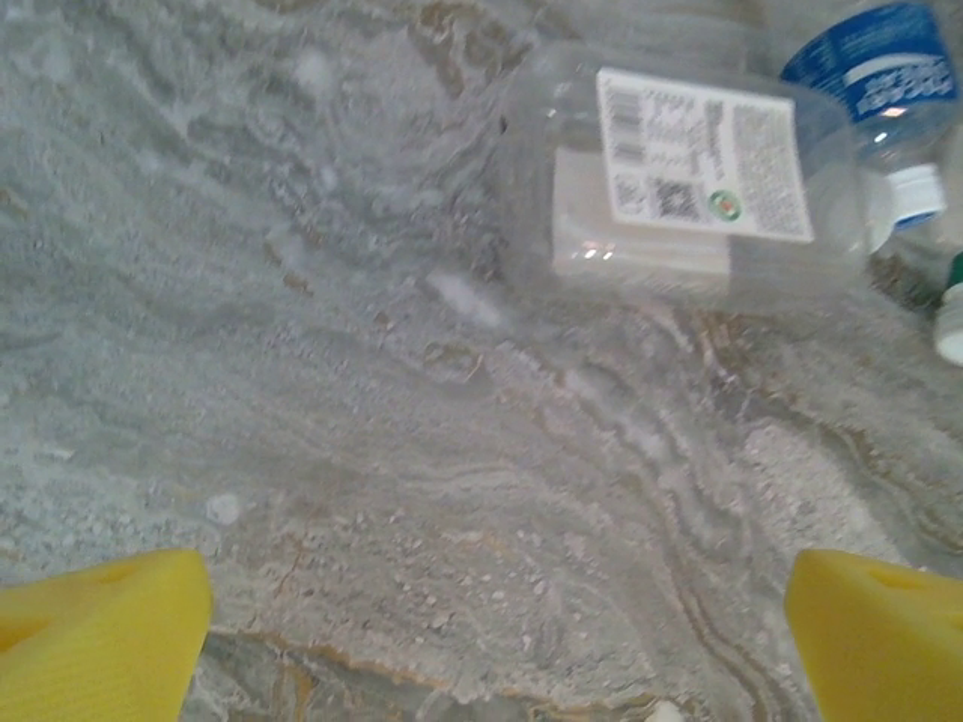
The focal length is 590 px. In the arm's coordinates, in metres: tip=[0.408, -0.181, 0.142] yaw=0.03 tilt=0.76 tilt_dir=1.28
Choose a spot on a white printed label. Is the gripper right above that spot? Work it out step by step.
White printed label: pixel (700, 158)
Going straight down, the gripper lands at: (397, 550)
Error right in the picture ~ 0.097 m
Error up in the picture ~ 0.138 m
Picture right, in the arm's axes = (cos(yaw), sin(yaw)) = (cos(0.03), sin(0.03)) = (1.000, 0.030)
Picture up, in the arm's axes = (-sin(yaw), cos(yaw)) = (-0.030, 1.000)
Move = error right * picture right + error up * picture up = 0.097 * (1.000, 0.030) + 0.138 * (-0.030, 1.000) = (0.093, 0.141) m
Target = tip + move = (0.408, -0.181) + (0.093, 0.141) = (0.501, -0.040) m
Length of the move = sqrt(0.093**2 + 0.141**2) = 0.169 m
Lined up (within 0.02 m)? 0.169 >= 0.02, so no
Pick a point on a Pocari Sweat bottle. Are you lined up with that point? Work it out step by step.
Pocari Sweat bottle: pixel (877, 56)
Going straight down, the gripper lands at: (397, 550)
Error right in the picture ~ 0.183 m
Error up in the picture ~ 0.198 m
Picture right, in the arm's axes = (cos(yaw), sin(yaw)) = (cos(0.03), sin(0.03)) = (1.000, 0.030)
Picture up, in the arm's axes = (-sin(yaw), cos(yaw)) = (-0.030, 1.000)
Move = error right * picture right + error up * picture up = 0.183 * (1.000, 0.030) + 0.198 * (-0.030, 1.000) = (0.177, 0.203) m
Target = tip + move = (0.408, -0.181) + (0.177, 0.203) = (0.585, 0.022) m
Length of the move = sqrt(0.177**2 + 0.203**2) = 0.269 m
Lined up (within 0.02 m)? 0.269 >= 0.02, so no
